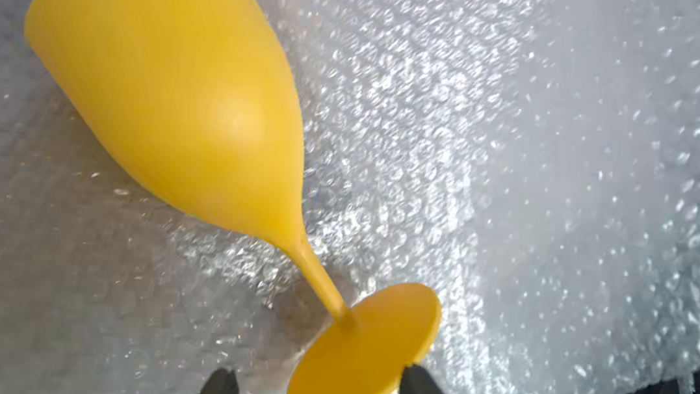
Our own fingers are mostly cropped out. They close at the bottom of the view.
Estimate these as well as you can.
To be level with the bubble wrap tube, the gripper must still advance 9 centimeters.
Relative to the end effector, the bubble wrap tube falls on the right.
